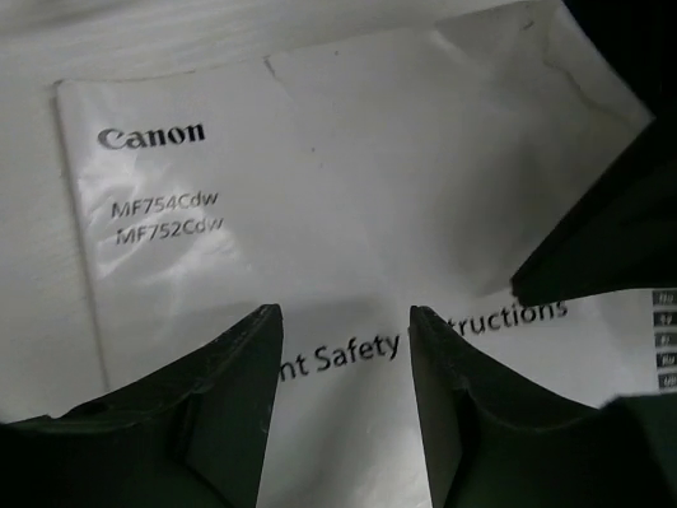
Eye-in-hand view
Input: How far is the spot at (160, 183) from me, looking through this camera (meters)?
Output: About 0.156 meters
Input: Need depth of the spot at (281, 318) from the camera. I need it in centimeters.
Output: About 15.6 centimeters
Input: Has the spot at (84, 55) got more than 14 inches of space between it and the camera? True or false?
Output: False
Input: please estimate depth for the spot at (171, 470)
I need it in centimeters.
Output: About 6.8 centimeters
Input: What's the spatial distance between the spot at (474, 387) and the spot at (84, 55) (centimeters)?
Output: About 15.0 centimeters
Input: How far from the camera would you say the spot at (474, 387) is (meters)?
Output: About 0.081 meters
